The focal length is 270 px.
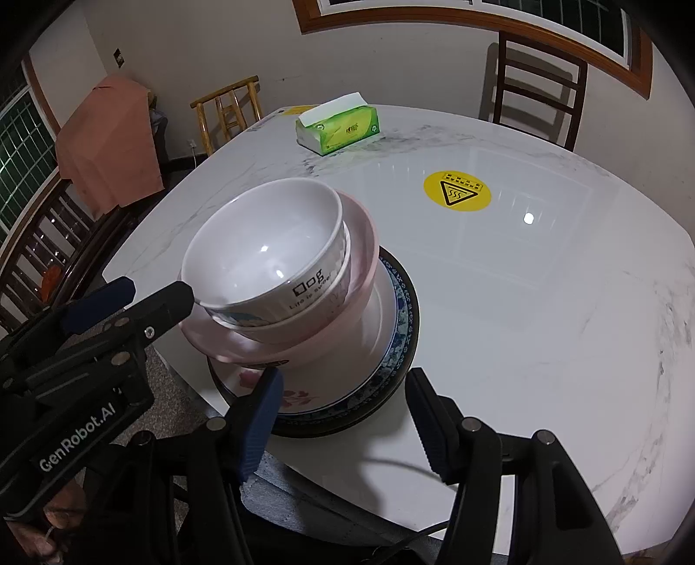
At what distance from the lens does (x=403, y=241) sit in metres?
0.29

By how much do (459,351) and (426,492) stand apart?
0.12 metres

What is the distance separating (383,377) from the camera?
196mm

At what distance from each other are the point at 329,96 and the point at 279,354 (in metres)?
1.38

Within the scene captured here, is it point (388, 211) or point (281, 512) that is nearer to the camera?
point (281, 512)

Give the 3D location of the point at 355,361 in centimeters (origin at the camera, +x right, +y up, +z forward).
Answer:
(1.0, -4.5, 19.6)

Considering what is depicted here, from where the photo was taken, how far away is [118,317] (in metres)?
0.08

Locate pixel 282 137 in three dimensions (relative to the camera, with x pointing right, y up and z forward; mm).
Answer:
(-138, 374, 520)

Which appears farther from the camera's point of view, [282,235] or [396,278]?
[396,278]

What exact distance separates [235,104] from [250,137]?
34.35 inches

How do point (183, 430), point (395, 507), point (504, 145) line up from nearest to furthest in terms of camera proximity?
1. point (395, 507)
2. point (504, 145)
3. point (183, 430)

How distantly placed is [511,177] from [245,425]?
0.46m

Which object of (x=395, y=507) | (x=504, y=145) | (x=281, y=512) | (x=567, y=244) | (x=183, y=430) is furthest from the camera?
(x=183, y=430)

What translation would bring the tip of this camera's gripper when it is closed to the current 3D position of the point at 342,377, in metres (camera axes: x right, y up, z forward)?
(-0.002, -0.019, 0.058)

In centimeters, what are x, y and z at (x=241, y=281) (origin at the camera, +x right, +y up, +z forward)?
(-7.8, 1.4, 19.3)

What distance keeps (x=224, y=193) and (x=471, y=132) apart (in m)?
0.50

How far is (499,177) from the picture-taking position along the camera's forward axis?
0.33m

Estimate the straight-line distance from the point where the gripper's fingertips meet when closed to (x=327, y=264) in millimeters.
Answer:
56

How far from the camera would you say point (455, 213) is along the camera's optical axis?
30.4cm

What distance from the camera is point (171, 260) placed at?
36.2 cm

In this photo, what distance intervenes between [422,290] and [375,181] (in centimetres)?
19.8

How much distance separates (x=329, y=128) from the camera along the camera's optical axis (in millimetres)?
393

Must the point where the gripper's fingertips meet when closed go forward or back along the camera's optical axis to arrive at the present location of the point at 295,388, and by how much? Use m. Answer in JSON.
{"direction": "forward", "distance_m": 0.060}

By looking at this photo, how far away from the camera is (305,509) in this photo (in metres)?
0.19

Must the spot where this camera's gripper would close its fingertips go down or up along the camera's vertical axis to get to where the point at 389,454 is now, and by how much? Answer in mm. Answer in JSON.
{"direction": "down", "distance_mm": 86}

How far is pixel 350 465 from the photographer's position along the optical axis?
0.18 metres

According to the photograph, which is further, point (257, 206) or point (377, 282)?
point (377, 282)
